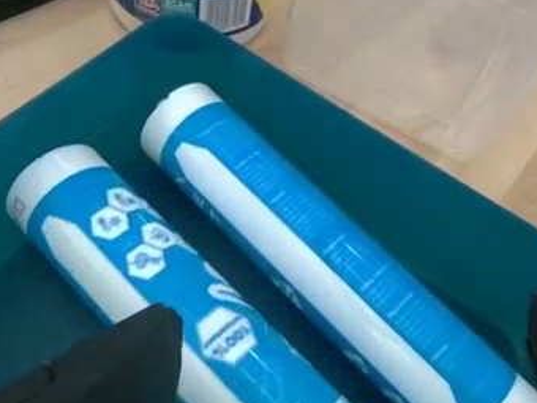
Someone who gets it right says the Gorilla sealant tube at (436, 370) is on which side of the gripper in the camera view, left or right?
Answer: Right
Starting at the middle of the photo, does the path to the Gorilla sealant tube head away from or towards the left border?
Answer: Away from
